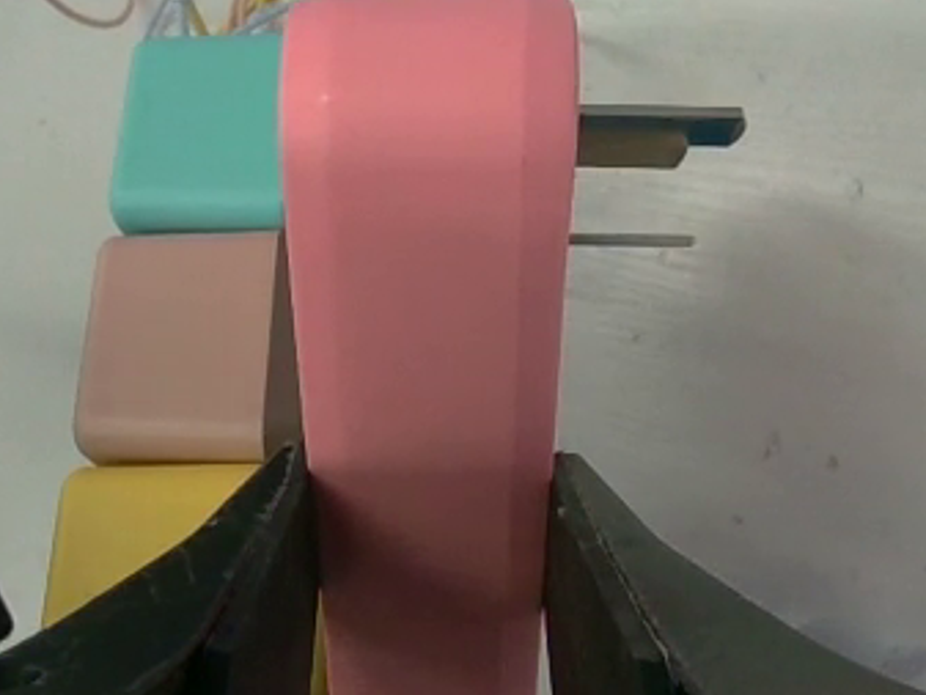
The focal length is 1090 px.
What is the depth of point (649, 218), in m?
0.293
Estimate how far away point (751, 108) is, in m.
0.279
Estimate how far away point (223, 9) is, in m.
0.411
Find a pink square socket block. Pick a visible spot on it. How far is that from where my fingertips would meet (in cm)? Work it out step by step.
Where the fingertips would meet: pixel (432, 480), depth ≈ 14.9 cm
Pink square socket block: pixel (430, 100), depth ≈ 10.6 cm
Forward = object depth - fingertip depth = 10.6 - 14.9 = -4.3 cm
Right of the fingertips ≈ 0.0 cm
Down from the fingertips ≈ -4.2 cm
Straight-line distance = √(forward² + right² + down²) = √((-4.3)² + 0.0² + (-4.2)²) = 6.0 cm
